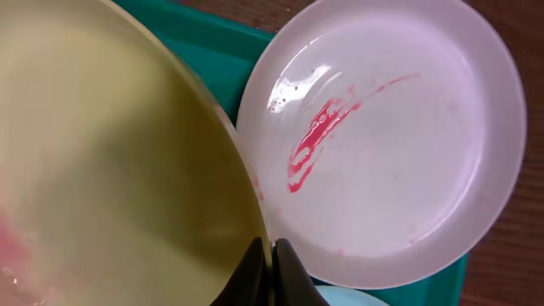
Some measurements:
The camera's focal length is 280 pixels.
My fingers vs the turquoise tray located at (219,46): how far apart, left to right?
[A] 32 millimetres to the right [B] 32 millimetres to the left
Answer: B
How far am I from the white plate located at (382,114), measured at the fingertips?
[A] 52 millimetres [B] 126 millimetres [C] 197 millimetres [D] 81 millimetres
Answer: B
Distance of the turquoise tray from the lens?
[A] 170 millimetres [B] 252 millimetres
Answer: A
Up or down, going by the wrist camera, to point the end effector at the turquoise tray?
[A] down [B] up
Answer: B
